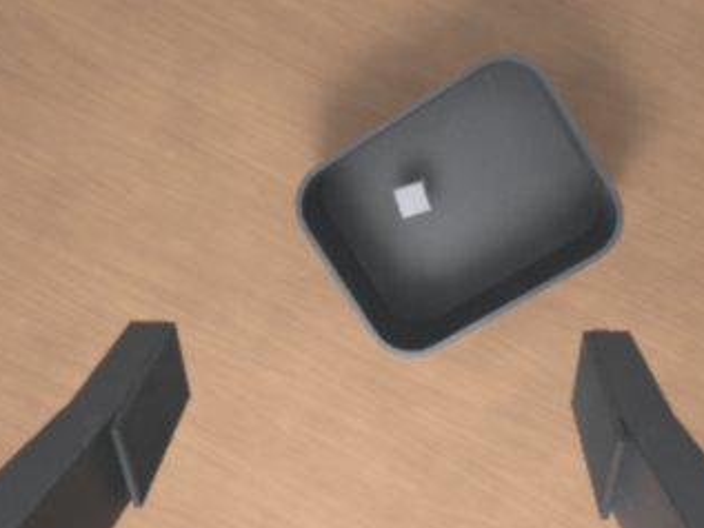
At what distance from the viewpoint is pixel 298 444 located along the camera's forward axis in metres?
0.525

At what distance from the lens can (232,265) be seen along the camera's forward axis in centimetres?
49.9

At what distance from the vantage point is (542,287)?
0.398m

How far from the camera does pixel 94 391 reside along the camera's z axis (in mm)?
143

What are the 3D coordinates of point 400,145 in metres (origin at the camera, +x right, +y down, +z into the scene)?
(0.035, -0.084, 0.450)

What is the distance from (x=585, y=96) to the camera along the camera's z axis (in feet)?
1.384

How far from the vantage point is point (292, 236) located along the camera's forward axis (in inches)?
19.09

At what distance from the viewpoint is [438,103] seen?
43.8 centimetres

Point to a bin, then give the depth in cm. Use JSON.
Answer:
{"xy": [478, 216], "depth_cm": 45.2}

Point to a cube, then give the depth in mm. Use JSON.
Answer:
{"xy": [414, 198], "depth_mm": 438}

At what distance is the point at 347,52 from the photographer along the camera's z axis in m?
0.444
